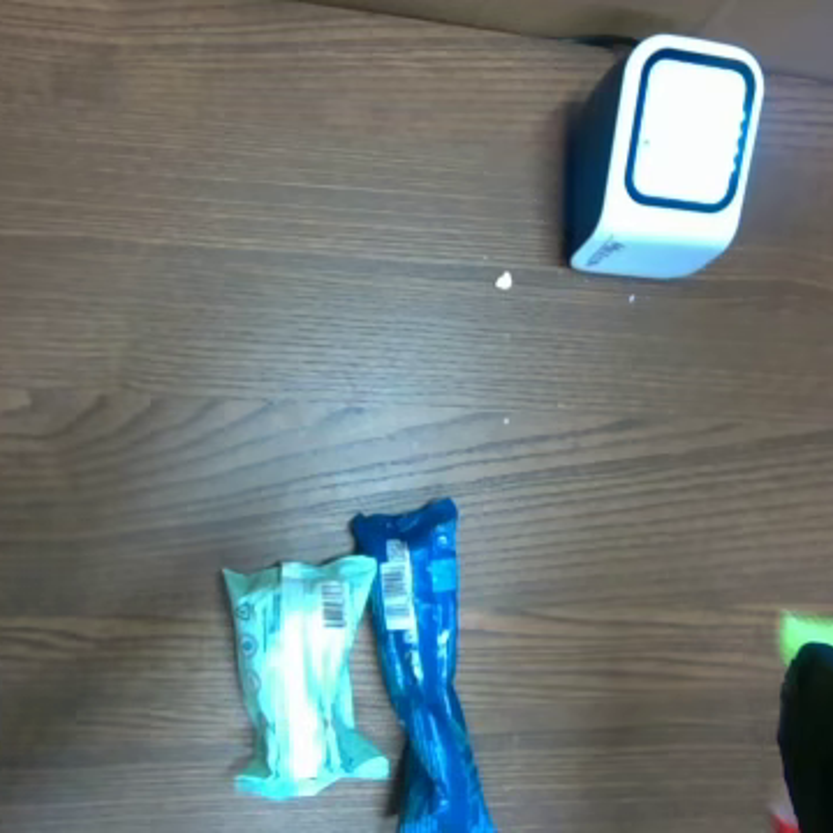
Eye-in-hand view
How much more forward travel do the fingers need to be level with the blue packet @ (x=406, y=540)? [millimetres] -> 280mm
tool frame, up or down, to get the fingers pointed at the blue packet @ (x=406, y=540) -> down
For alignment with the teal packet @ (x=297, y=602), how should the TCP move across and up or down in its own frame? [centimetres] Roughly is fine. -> left: 4cm / down: 19cm
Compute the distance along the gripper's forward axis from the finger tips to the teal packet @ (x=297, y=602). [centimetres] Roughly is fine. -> 24cm
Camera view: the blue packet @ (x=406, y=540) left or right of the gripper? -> right
